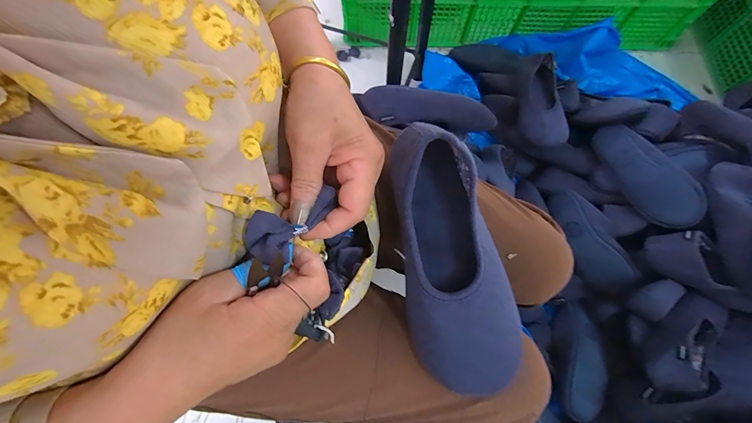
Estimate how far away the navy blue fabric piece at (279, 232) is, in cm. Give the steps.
Edges: (330, 185), (263, 263)
Real size across the view ≈ 7.1 cm
Size in the image = √((330 - 263)² + (263 - 185)²) = 103 px
Focal length ≈ 340 px
Depth = focal length · real size / size in the image = 340 · 7.1 / 103 = 23.4 cm
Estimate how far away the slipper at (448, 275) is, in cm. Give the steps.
Edges: (414, 122), (482, 396)
Real size across the view ≈ 25.4 cm
Size in the image = √((482 - 414)² + (396 - 122)²) = 282 px
Depth = focal length · real size / size in the image = 340 · 25.4 / 282 = 30.6 cm
